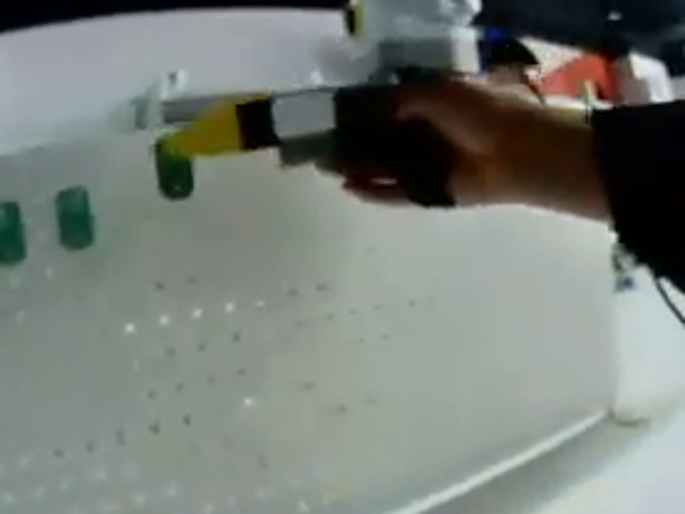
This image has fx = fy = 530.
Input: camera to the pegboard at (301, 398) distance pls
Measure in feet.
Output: 1.4
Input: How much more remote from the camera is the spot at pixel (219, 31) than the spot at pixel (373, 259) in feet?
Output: 7.8
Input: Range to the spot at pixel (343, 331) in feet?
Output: 1.4
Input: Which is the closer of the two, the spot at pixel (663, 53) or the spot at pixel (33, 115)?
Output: spot at pixel (33, 115)
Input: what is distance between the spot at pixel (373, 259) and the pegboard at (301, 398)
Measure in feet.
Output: 0.4
